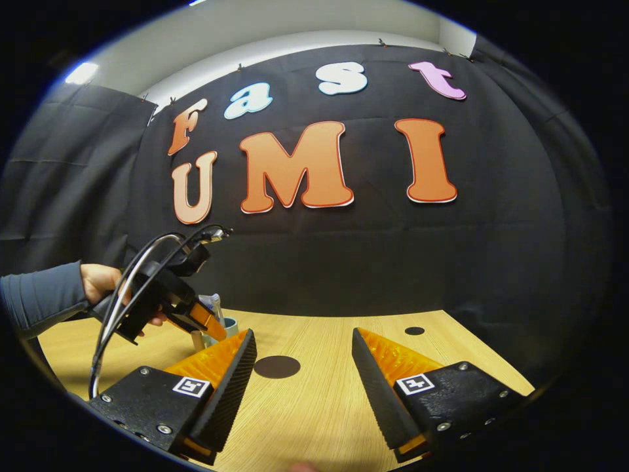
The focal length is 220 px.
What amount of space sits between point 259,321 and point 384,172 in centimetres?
63.8

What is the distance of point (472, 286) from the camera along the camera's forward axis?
48.7 centimetres

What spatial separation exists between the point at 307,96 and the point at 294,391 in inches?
35.02

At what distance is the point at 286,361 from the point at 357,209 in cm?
46.4

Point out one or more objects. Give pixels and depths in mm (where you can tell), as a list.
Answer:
- cup (229,325)
- coaster (276,367): 349 mm

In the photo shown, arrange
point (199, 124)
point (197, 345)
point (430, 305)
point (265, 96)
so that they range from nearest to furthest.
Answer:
1. point (197, 345)
2. point (430, 305)
3. point (265, 96)
4. point (199, 124)

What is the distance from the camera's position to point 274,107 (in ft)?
1.98

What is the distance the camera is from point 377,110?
0.50 metres

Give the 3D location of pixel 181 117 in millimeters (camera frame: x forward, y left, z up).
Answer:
(739, 653, 692)

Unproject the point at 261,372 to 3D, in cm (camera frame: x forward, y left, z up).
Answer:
(32.8, 10.0, -30.8)

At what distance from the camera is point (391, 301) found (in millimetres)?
580

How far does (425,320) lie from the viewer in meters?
0.51

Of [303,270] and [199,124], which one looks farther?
[199,124]

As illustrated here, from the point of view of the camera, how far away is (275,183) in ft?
2.03

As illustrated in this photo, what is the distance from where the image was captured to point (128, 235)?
746 mm

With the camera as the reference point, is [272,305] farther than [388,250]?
Yes

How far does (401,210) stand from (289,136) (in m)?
0.42

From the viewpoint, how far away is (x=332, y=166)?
0.56 meters
